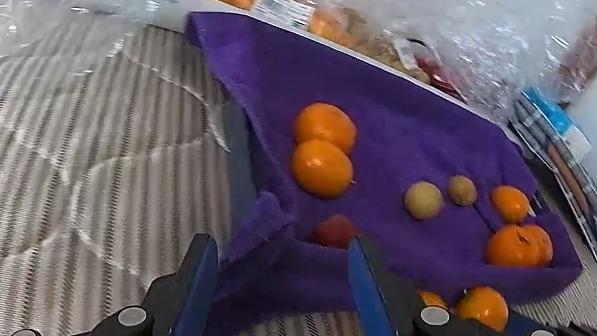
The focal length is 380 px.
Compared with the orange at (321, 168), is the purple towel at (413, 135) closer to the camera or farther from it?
Farther.

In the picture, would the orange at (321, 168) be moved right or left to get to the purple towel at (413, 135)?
Right.

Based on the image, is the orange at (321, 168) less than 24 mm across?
No.

